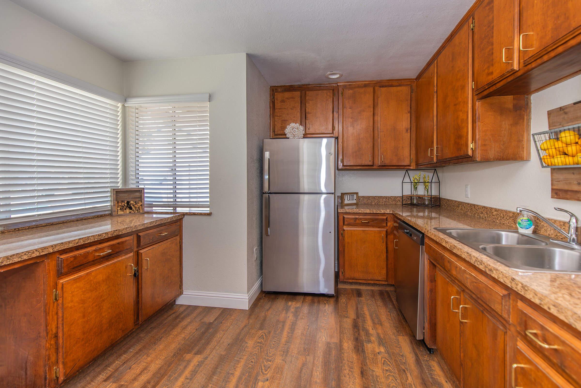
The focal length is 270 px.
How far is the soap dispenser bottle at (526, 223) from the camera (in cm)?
163.3
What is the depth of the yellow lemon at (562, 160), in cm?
136.6
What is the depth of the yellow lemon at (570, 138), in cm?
131.2
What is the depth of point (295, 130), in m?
3.104
